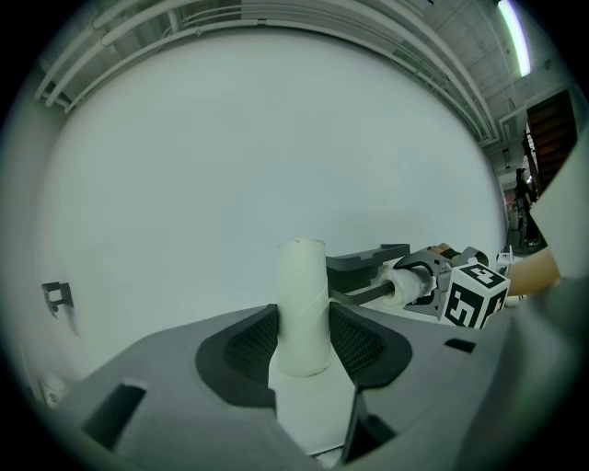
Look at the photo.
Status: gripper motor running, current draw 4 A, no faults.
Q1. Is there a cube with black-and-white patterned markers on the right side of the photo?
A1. Yes, a cube with black-and-white markers is on the right side.

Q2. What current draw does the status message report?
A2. The reported current draw is 4 A.

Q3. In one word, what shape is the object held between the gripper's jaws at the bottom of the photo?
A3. Cylinder

Q4. Say the depth of point (197,254). In centimetres, please. Leave out the unit.
A4. 24.4

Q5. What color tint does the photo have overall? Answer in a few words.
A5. A slight greenish tint

Q6. Which is closer to where the photo was taken from, the roll at (402,284) or point (334,283)?
A6. roll at (402,284)

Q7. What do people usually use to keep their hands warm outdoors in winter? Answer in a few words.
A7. Gloves or mittens

Q8. distance from point (254,212) to the roll at (402,284), in centimetres? Leave out the unit.
A8. 30.7

Q9. What's the camera's distance to point (241,144), in centimetres? Leave out the unit.
A9. 26.9

